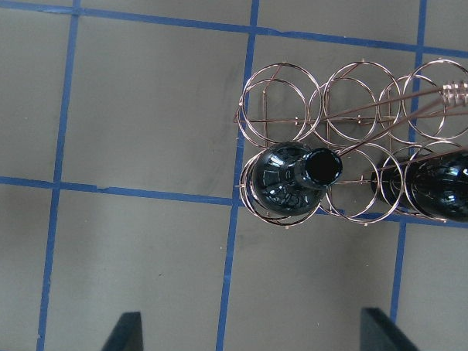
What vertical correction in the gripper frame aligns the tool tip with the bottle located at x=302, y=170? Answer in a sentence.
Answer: The gripper's vertical error to the bottle located at x=302, y=170, expressed in its own frame, is 0.061 meters up.
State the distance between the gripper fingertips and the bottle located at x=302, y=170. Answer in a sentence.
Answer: The fingertips are 0.115 meters from the bottle located at x=302, y=170.
